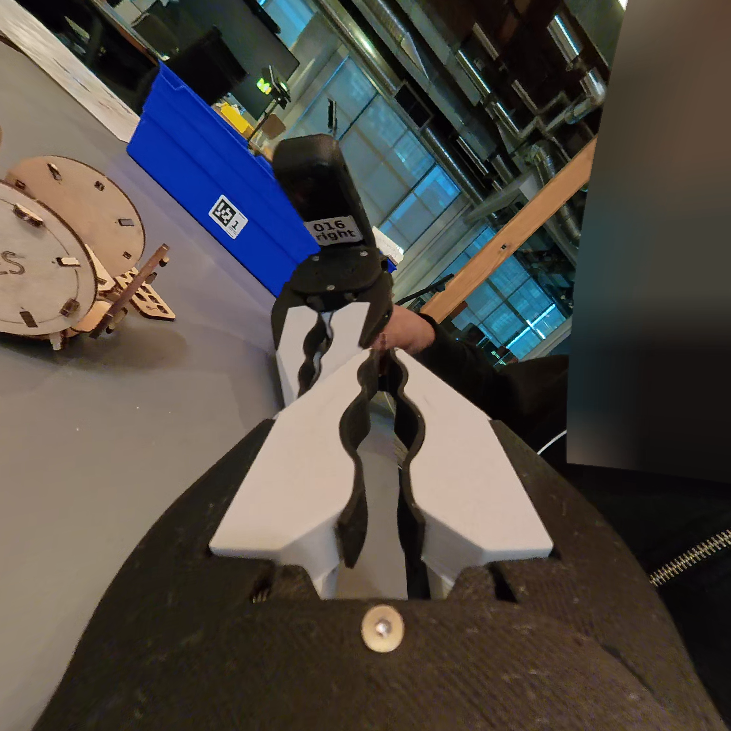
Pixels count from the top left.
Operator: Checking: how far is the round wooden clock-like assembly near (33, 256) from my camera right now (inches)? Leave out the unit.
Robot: 5.2
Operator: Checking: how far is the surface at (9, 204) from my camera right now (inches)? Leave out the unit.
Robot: 4.8
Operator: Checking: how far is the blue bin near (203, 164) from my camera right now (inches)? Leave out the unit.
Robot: 17.3
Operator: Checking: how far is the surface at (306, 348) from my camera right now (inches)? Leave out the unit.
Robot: 10.0
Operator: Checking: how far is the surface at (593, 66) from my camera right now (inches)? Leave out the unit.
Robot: 99.0
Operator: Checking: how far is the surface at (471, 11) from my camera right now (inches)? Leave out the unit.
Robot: 147.3
